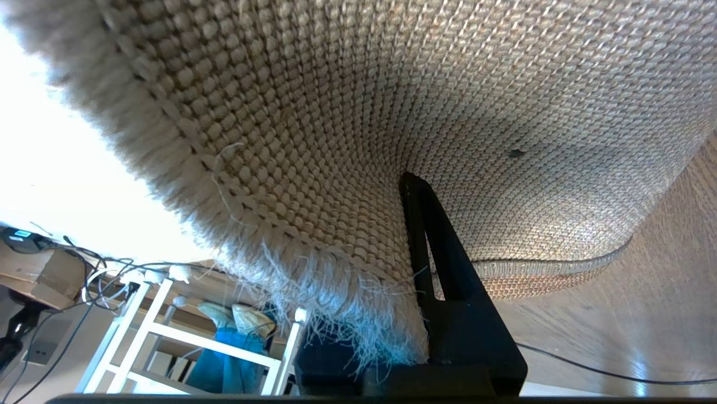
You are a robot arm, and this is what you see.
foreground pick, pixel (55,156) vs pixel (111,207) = Pixel (55,156)
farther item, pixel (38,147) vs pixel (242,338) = Pixel (242,338)
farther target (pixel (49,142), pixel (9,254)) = Pixel (9,254)
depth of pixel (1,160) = 48.1 cm
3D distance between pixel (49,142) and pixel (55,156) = 4.5 cm
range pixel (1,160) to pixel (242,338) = 102.1 cm
